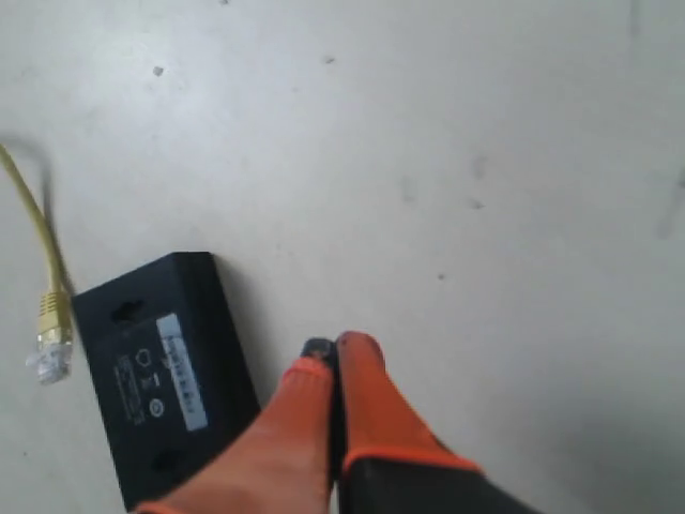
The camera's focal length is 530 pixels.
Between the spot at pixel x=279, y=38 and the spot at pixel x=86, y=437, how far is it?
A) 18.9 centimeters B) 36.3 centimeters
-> A) 18.9 centimeters
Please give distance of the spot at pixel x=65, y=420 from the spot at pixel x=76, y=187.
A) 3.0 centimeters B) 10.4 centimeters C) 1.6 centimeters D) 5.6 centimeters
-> B) 10.4 centimeters
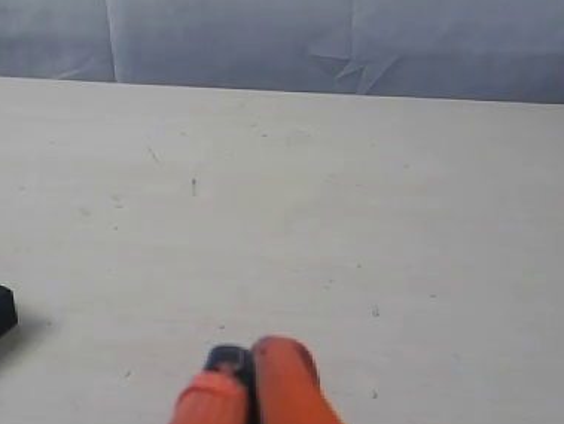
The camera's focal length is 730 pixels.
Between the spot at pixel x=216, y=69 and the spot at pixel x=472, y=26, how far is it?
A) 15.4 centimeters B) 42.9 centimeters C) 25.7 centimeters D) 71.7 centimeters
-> C) 25.7 centimeters
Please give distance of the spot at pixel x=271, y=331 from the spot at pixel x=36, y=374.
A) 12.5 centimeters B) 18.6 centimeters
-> A) 12.5 centimeters
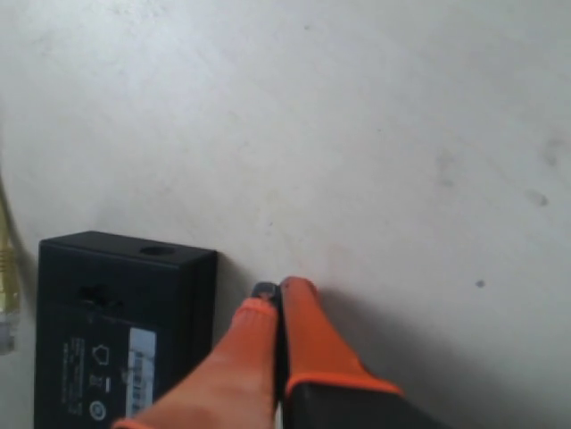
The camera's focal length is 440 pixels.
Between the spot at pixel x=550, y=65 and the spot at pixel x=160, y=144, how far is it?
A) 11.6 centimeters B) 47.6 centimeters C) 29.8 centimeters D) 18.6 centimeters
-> A) 11.6 centimeters
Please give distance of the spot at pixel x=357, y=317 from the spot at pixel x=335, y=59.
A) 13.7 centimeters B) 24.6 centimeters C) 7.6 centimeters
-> C) 7.6 centimeters
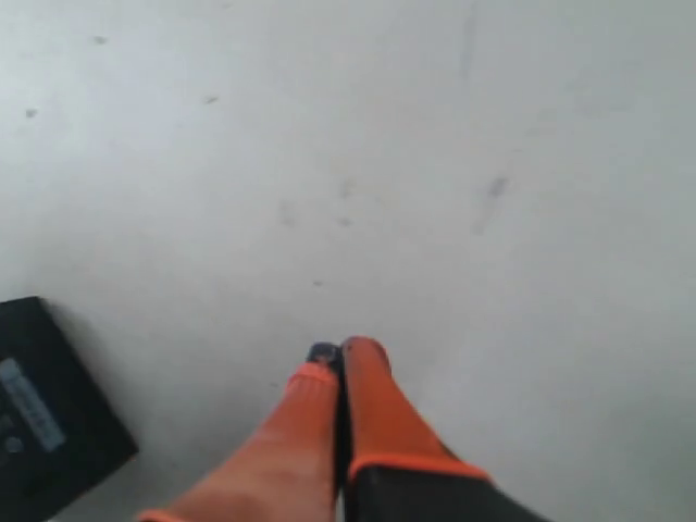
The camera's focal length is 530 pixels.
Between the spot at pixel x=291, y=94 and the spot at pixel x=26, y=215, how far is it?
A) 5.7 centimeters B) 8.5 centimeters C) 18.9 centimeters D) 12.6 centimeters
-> D) 12.6 centimeters
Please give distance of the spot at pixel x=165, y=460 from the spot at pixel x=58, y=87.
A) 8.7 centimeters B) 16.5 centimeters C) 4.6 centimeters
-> B) 16.5 centimeters
